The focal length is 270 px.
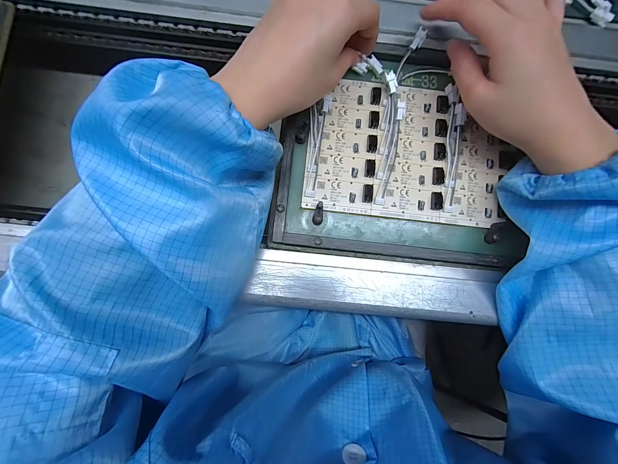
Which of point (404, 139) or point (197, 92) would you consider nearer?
point (197, 92)

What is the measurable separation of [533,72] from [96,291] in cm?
32.1

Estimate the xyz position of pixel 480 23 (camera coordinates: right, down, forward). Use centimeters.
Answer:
(12.2, -14.9, 19.6)

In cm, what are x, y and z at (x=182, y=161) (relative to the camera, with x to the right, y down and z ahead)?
(-8.0, -4.5, 17.3)

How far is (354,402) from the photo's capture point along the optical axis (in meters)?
0.276

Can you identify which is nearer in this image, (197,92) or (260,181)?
(197,92)

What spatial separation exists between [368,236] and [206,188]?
151mm

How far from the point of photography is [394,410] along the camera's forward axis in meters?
0.265

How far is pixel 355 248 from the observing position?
0.801 ft

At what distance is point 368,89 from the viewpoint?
0.266m

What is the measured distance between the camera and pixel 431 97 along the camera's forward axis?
0.878ft

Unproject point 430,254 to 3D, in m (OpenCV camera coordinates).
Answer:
(0.109, 0.020, 0.246)

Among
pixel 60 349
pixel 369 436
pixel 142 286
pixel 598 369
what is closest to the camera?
pixel 60 349

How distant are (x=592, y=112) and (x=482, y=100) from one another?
0.073 metres

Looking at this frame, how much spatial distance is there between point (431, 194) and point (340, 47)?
14.9 centimetres

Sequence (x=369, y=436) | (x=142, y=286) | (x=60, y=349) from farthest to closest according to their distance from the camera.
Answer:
(x=369, y=436) → (x=142, y=286) → (x=60, y=349)

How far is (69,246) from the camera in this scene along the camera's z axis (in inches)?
6.53

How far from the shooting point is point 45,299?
0.513ft

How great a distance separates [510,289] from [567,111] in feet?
0.458

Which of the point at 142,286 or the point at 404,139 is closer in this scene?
the point at 142,286

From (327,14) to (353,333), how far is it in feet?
1.353

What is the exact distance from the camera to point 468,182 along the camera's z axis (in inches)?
10.38

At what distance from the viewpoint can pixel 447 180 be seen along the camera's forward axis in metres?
0.258
